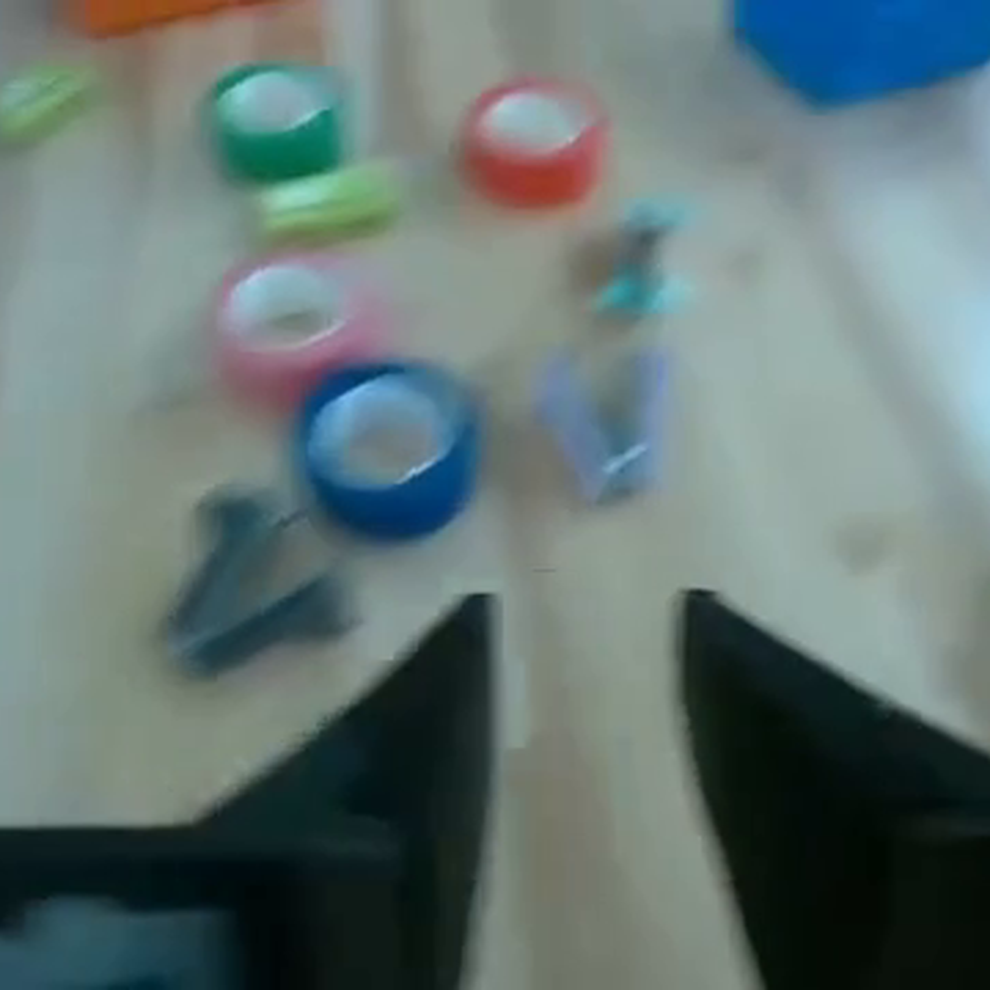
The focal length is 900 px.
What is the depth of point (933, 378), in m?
0.359
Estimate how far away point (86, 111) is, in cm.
42.1
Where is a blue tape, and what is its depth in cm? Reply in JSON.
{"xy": [389, 444], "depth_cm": 29.8}
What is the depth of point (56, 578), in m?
0.287
